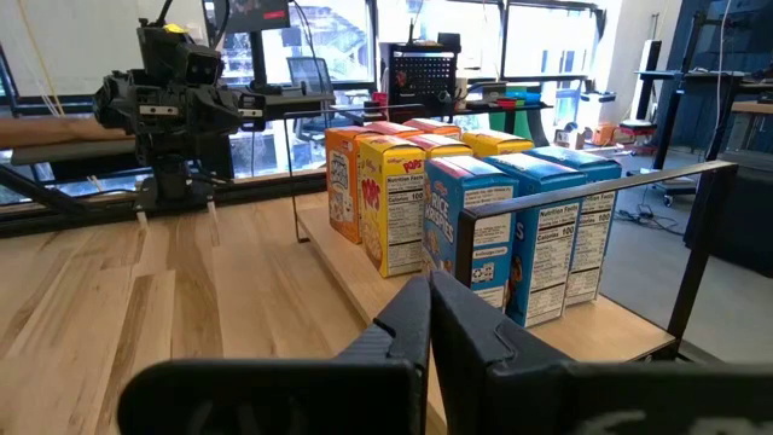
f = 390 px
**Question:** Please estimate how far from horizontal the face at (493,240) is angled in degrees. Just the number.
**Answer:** 88

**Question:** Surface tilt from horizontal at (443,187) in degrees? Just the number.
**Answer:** 89

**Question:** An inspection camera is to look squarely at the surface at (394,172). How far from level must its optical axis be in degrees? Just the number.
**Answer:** 2

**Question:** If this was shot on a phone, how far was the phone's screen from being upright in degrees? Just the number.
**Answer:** 21

